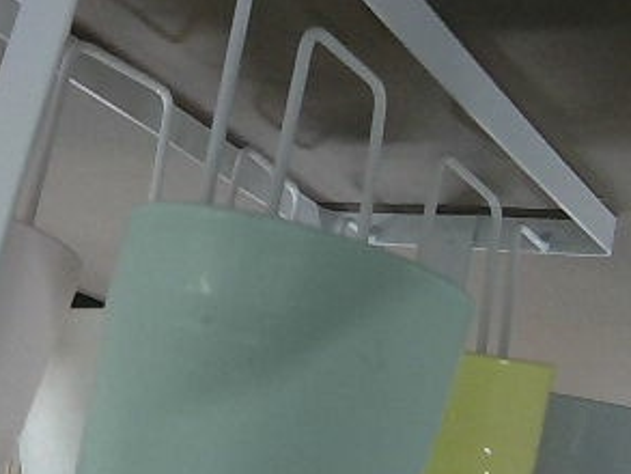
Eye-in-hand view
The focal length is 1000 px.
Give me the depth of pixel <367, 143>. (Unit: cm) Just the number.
36

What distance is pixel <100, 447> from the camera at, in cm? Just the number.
19

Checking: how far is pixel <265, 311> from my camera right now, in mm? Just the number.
176

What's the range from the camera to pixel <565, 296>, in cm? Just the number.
51

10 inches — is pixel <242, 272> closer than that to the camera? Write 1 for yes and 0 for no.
1

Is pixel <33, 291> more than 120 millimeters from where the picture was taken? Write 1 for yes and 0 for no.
1

